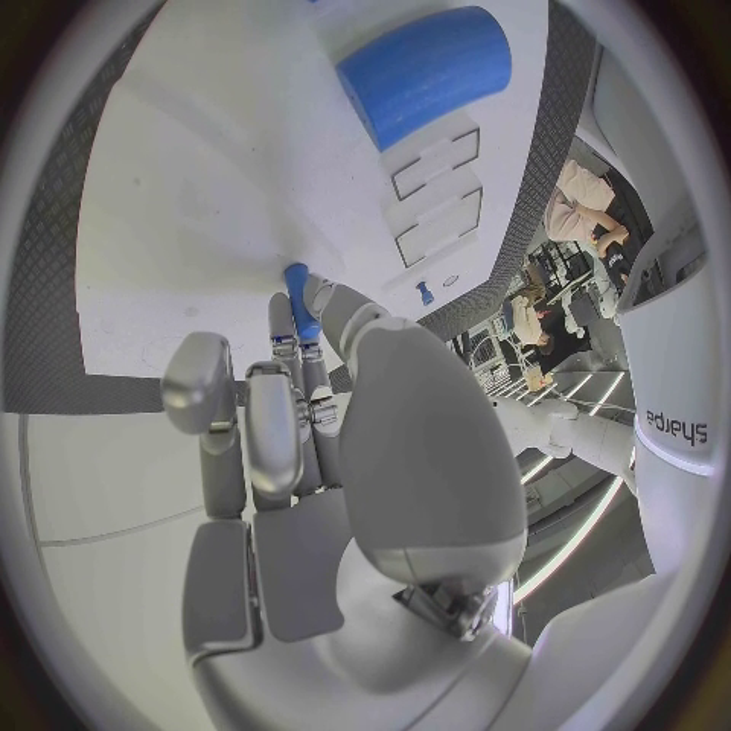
Query: What is the distance between the camera and pixel (244,361), in inches? A rough figure will do. Reply in plain English.
Result: Looking through the camera, pixel (244,361) is about 9 inches away.
Query: does pixel (450,328) sit closer to the lens than pixel (215,220) does
(yes/no)
Result: no
Query: Is pixel (364,253) more remote from the camera than pixel (244,210)? (yes/no)
Result: yes
Query: how far away is pixel (215,220) from pixel (244,361)
Report lengths in inches. A rough figure will do. Reply in plain English.
Result: The distance separating pixel (244,361) and pixel (215,220) is roughly 7 inches.
Query: distance from camera to pixel (433,150), in inches? A rough figure will do. Reply in plain English.
Result: The image puts pixel (433,150) at a depth of 3 inches.
Query: Say how far pixel (244,210) is from pixel (364,253). Report lengths in inches. A rough figure will do. Reply in plain English.
Result: Pixel (244,210) and pixel (364,253) sit about 4 inches from each other.
Query: the depth at pixel (407,163), in inches? A rough figure will do. Reply in plain English.
Result: In this image, the depth of pixel (407,163) is roughly 4 inches.
